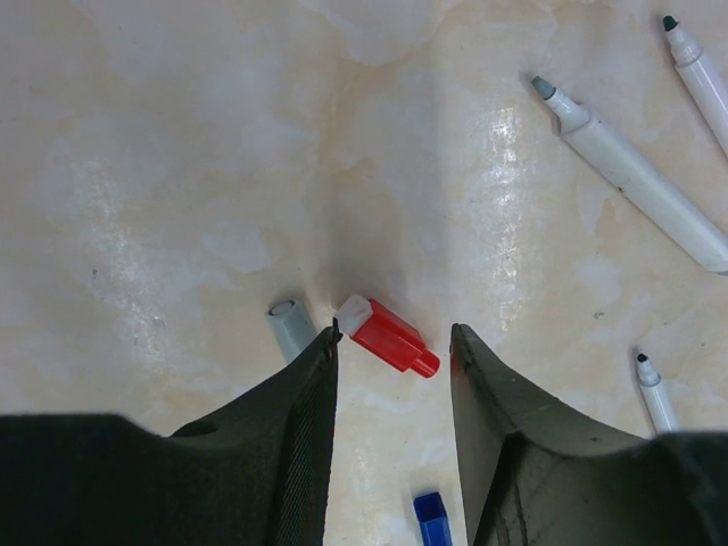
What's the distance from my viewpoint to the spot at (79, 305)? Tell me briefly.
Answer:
About 15.6cm from the camera.
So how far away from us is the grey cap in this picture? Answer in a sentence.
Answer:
Its depth is about 15.9cm.
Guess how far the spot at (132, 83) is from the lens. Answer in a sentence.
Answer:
The camera is 13.5cm from the spot at (132, 83).
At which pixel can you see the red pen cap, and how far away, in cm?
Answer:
(391, 338), 16.3cm
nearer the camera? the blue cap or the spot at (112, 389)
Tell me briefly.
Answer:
Going with the spot at (112, 389).
